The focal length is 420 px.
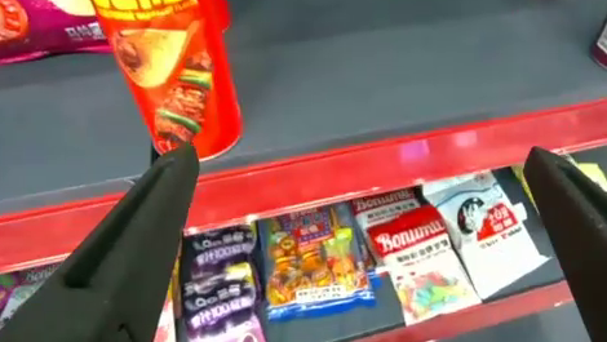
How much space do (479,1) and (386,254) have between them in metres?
0.388

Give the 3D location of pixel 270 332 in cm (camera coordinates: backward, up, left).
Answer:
(-61.4, -23.8, 4.7)

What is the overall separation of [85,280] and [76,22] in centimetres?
36.4

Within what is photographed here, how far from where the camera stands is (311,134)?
291 mm

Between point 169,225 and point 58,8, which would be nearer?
point 169,225

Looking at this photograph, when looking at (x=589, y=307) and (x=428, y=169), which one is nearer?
(x=589, y=307)

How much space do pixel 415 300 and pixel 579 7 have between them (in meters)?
0.435

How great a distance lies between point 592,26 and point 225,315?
57.7cm

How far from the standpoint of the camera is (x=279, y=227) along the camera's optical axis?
69.3 cm

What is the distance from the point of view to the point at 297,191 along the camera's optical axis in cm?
28.7

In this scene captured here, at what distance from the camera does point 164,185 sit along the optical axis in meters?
0.110

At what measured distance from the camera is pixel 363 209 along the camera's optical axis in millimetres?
732

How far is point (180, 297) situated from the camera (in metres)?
0.657

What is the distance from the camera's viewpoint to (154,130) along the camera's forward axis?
0.277 meters

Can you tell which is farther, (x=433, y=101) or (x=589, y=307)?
(x=433, y=101)

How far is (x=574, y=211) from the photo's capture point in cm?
9.6

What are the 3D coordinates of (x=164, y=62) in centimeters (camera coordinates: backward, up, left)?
(-23.6, 5.9, 7.6)

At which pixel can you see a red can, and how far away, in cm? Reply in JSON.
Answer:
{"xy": [172, 49], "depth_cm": 23.2}
